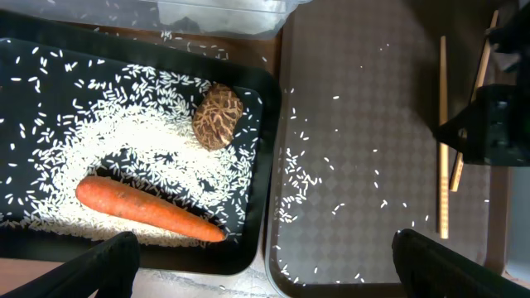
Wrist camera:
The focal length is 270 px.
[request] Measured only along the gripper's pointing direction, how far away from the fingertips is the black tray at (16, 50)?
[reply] 185 mm
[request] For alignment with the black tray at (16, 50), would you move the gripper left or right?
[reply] left
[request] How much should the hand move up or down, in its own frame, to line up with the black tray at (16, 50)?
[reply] 47 mm up
